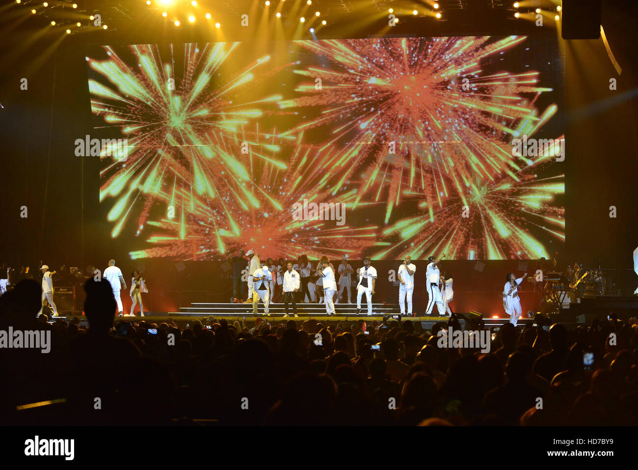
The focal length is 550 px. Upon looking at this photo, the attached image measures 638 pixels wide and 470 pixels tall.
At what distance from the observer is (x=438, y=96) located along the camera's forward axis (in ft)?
60.4

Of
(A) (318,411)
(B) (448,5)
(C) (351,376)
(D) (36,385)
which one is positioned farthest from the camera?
(B) (448,5)

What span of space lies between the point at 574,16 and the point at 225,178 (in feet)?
46.5

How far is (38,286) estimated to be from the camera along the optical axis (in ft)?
11.3

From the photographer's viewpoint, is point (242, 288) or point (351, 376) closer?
point (351, 376)

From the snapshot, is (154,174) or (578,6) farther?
(154,174)

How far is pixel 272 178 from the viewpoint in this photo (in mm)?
19297

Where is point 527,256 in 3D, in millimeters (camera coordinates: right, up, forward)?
(6870, -696, 18219)

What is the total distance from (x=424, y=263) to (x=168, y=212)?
30.0ft

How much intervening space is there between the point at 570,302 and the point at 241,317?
927 cm

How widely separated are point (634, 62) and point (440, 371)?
46.5ft

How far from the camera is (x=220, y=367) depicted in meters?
4.29

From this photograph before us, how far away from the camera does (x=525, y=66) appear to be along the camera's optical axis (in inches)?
710

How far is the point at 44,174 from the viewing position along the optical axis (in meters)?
19.2

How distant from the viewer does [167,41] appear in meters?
19.1

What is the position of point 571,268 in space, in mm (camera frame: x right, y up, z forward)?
(7777, -1043, 17016)

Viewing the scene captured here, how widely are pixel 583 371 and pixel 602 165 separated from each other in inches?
614

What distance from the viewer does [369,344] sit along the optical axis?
586 centimetres

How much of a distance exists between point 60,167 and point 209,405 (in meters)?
18.4

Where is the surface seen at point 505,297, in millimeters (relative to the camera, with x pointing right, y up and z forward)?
(5452, -1839, 16172)

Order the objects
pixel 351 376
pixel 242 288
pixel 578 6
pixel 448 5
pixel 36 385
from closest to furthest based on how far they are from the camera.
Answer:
pixel 36 385 < pixel 351 376 < pixel 578 6 < pixel 448 5 < pixel 242 288

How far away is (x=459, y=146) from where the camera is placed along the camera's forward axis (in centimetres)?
1859

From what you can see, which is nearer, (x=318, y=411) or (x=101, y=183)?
(x=318, y=411)
